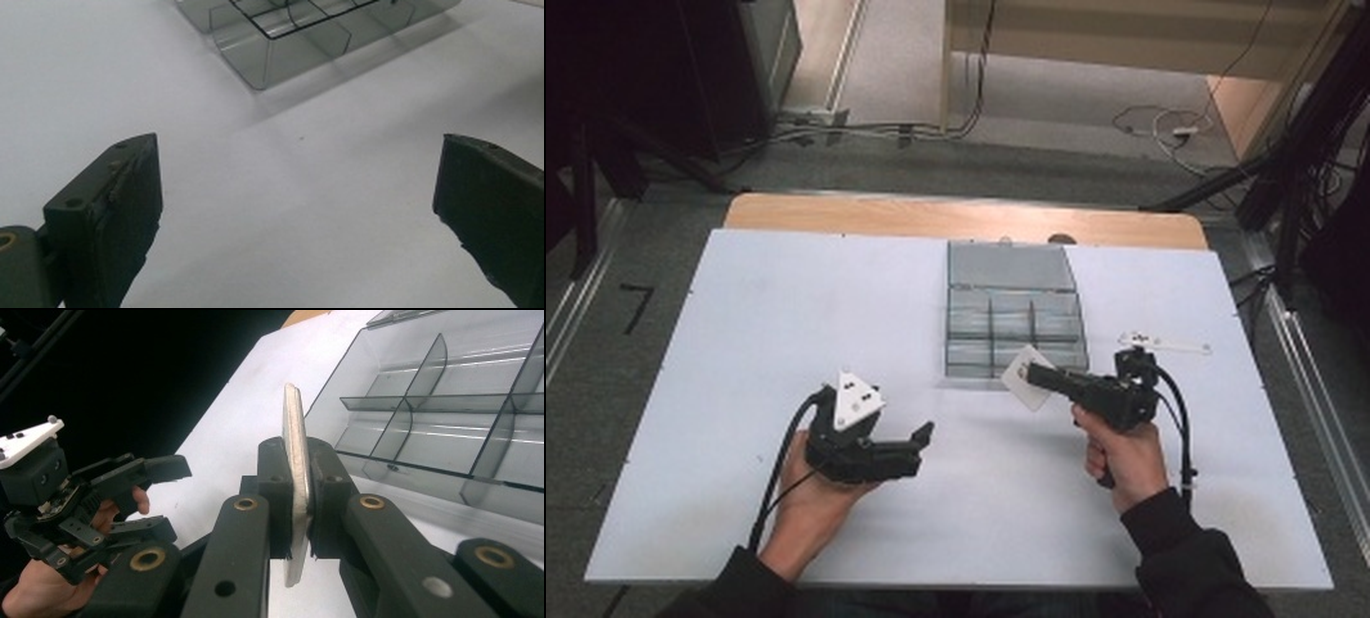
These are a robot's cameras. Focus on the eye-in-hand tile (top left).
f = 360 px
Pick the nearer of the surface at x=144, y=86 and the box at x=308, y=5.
the surface at x=144, y=86
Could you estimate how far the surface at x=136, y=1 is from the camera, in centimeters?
25.9 centimeters
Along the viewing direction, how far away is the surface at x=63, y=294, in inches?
2.6 inches
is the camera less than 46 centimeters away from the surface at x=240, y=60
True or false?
true
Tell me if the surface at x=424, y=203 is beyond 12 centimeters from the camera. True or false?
true
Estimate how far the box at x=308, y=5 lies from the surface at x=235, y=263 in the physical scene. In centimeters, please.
18.9 centimeters
